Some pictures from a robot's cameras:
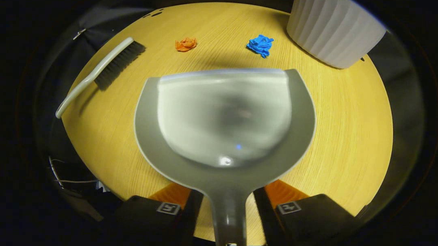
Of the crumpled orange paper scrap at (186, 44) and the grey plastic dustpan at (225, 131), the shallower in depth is the grey plastic dustpan.
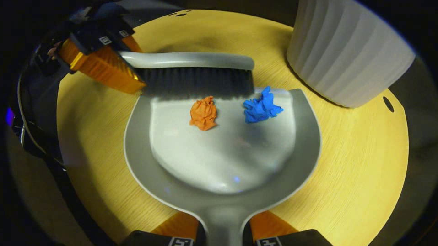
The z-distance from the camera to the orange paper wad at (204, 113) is 18.2 centimetres.
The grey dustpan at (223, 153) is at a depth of 17.5 centimetres.
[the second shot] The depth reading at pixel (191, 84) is 17.7 centimetres.
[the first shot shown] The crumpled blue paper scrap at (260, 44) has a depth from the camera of 17.1 centimetres.
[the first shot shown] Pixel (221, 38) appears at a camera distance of 20.9 centimetres.
